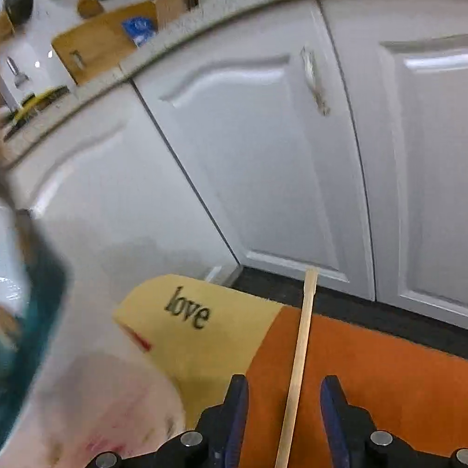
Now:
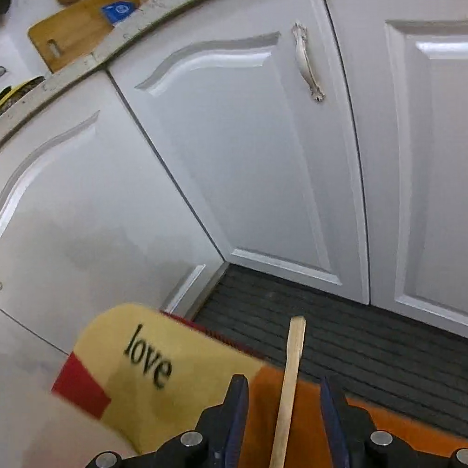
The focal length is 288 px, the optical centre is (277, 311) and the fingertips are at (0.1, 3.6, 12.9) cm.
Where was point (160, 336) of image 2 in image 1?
[198, 293]
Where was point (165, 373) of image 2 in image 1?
[204, 317]
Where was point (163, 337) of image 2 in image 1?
[201, 294]
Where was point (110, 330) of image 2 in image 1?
[150, 295]
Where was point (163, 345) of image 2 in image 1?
[201, 299]
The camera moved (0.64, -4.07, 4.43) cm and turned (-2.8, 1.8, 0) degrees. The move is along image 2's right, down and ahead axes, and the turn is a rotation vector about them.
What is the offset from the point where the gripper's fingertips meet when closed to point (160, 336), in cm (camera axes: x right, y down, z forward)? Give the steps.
In image 1: (198, 293)
Lens distortion: small
Without the rotation = (198, 293) rotated by (2.8, -1.8, 0) degrees = (188, 279)
Parallax in y = 279 − 336 = -57 px
Pixels from centre = 279 − 311 = -32 px
Depth = (focal length × move down − pixels from centre × move ahead) / parallax = (288 × (-4.07) − (-32) × 4.43) / (-57) = (-1172.16 − (-141.76)) / (-57) = -1030.4 / (-57) = 18.1 cm
Right of the camera ≈ -7.9 cm
Down from the camera ≈ 1.7 cm
Offset = (right, down, depth) − fingertips = (-7.9, 1.7, 18.1) − (0.1, 3.6, 12.9) = (-8.0, -1.9, 5.2) cm
Would closing now pinch that exact spot? no
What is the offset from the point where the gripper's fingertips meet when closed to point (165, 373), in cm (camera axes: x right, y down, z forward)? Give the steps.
In image 1: (204, 317)
Lens distortion: small
Without the rotation = (204, 317) rotated by (2.8, -1.8, 0) degrees = (194, 303)
Parallax in y = 303 − 373 = -70 px
Pixels from centre = 303 − 311 = -8 px
Depth = (focal length × move down − pixels from centre × move ahead) / parallax = (288 × (-4.07) − (-8) × 4.43) / (-70) = (-1172.16 − (-35.44)) / (-70) = -1136.72 / (-70) = 16.2 cm
Right of the camera ≈ -6.7 cm
Down from the camera ≈ 3.7 cm
Offset = (right, down, depth) − fingertips = (-6.7, 3.7, 16.2) − (0.1, 3.6, 12.9) = (-6.8, 0.1, 3.3) cm
Would closing now pinch that exact spot? no
